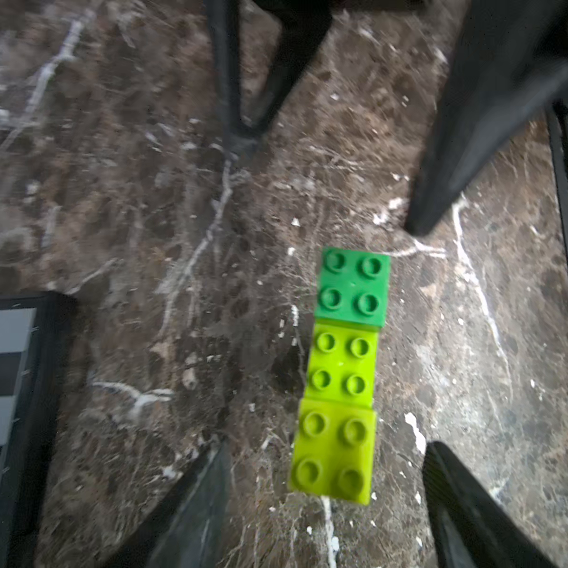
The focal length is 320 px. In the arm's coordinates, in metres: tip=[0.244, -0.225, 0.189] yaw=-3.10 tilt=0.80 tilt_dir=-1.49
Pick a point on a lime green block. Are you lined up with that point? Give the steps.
Lime green block: pixel (335, 429)
Spot straight below the gripper: (324, 440)
Error right in the image ~ 0.004 m
Error up in the image ~ 0.004 m
Image right, in the arm's axes = (cos(yaw), sin(yaw)) = (cos(-3.10), sin(-3.10)) = (-0.999, -0.042)
Image up, in the arm's axes = (-sin(yaw), cos(yaw)) = (0.042, -0.999)
Move = error right * image right + error up * image up = 0.004 * (-0.999, -0.042) + 0.004 * (0.042, -0.999) = (-0.004, -0.004) m
New position = tip + move = (0.244, -0.225) + (-0.004, -0.004) = (0.240, -0.229) m
Length of the move = sqrt((-0.004)**2 + (-0.004)**2) = 0.006 m
Lined up (within 0.02 m)? 0.006 < 0.02, so yes
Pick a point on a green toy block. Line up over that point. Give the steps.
Green toy block: pixel (354, 273)
Spot straight below the gripper: (324, 440)
Error right in the image ~ 0.014 m
Error up in the image ~ 0.063 m
Image right, in the arm's axes = (cos(yaw), sin(yaw)) = (cos(-3.10), sin(-3.10)) = (-0.999, -0.042)
Image up, in the arm's axes = (-sin(yaw), cos(yaw)) = (0.042, -0.999)
Move = error right * image right + error up * image up = 0.014 * (-0.999, -0.042) + 0.063 * (0.042, -0.999) = (-0.011, -0.064) m
New position = tip + move = (0.244, -0.225) + (-0.011, -0.064) = (0.233, -0.289) m
Length of the move = sqrt((-0.011)**2 + (-0.064)**2) = 0.065 m
Lined up already (within 0.02 m)? 0.065 >= 0.02, so no
